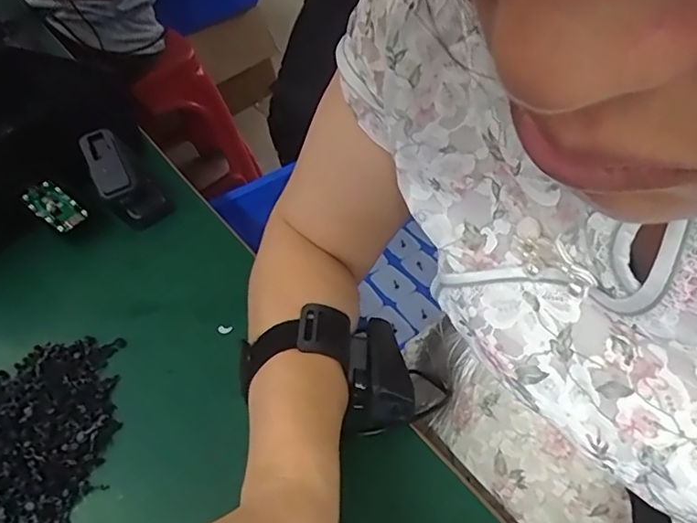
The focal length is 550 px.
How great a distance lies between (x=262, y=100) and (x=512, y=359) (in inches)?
66.57

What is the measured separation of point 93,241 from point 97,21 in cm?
69.7

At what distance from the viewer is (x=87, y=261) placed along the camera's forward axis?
0.490 metres

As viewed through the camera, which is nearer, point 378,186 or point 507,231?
point 507,231

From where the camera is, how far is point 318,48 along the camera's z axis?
88.6 cm

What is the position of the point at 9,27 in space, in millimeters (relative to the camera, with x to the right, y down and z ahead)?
(-496, -342, 828)

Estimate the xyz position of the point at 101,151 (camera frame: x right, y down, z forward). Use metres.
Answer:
(-0.218, -0.097, 0.495)

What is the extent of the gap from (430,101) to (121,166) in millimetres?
339

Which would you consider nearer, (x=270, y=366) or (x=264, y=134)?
(x=270, y=366)

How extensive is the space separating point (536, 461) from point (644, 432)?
113 mm

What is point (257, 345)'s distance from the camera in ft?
1.067

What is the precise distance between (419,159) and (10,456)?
12.19 inches

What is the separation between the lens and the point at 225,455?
1.208ft

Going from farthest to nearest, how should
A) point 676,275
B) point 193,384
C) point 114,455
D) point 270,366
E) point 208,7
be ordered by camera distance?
point 208,7, point 193,384, point 114,455, point 270,366, point 676,275

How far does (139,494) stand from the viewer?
0.344m

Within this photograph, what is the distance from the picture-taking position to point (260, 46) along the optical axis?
164.6cm

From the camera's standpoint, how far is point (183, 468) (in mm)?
360

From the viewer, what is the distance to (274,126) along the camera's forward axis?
0.887 meters

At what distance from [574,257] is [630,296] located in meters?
0.027

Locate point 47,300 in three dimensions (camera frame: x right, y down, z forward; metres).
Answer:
(-0.253, 0.033, 0.469)

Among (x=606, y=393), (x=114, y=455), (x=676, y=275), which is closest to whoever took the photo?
(x=676, y=275)

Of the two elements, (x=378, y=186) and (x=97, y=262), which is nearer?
(x=378, y=186)

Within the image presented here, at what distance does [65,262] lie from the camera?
0.487 meters
